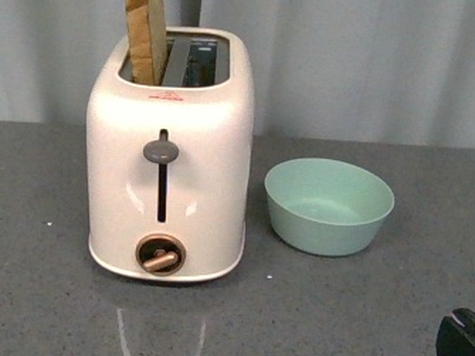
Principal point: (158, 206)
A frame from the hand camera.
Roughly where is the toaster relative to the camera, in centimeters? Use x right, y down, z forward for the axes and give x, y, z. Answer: (0.8, -4.4, 38.8)
